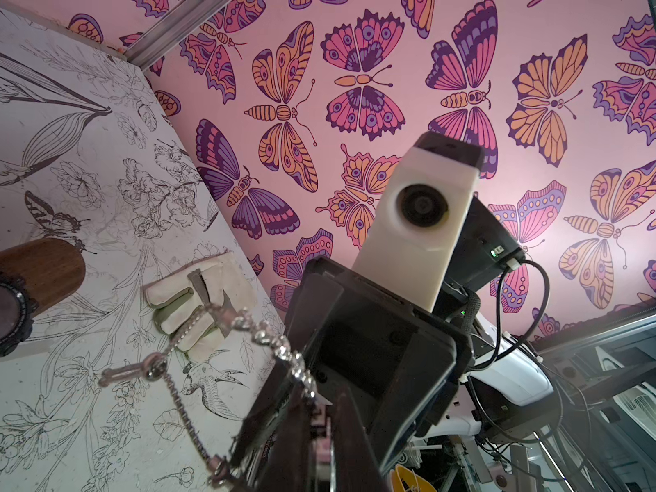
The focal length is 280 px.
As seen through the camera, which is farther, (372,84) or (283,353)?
(372,84)

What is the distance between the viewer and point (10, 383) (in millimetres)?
231

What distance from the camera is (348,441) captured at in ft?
0.225

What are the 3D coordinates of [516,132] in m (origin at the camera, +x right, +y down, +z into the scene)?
(0.387, -0.220, 0.573)

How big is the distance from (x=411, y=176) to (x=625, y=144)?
721 millimetres

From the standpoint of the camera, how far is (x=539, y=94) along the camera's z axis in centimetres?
55.0

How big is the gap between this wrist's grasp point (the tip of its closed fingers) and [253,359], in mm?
497

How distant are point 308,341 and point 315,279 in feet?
0.110

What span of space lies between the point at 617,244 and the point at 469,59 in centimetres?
48.7

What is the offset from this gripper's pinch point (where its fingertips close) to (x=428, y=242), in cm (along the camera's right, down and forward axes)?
(4.9, -5.0, 3.4)

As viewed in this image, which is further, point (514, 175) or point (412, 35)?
point (514, 175)

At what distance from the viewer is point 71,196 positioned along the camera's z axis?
1.126 ft

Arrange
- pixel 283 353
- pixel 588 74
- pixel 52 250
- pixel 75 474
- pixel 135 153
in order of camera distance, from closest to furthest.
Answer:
1. pixel 283 353
2. pixel 52 250
3. pixel 75 474
4. pixel 135 153
5. pixel 588 74

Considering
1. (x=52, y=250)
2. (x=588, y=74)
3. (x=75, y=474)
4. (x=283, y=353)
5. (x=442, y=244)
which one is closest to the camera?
(x=283, y=353)

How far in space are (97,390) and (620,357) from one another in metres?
0.948

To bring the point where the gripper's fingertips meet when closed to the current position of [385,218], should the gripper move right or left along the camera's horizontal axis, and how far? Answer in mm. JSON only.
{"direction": "right", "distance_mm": 30}

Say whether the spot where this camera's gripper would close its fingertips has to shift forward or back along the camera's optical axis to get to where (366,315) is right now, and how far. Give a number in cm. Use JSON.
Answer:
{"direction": "forward", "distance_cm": 5.4}

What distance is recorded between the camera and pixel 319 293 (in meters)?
0.147

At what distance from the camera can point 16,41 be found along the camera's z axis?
357 mm

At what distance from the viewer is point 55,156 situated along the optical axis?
34.4 centimetres

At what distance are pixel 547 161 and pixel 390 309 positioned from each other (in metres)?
0.637

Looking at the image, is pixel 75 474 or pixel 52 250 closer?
pixel 52 250

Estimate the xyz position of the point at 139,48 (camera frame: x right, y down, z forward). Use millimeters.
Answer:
(-412, -403, 587)

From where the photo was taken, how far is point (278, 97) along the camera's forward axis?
2.007ft

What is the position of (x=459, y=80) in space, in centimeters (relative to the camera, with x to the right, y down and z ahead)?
(26.6, -31.5, 56.0)

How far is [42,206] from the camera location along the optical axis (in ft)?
1.011

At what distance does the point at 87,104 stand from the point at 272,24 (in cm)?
37.9
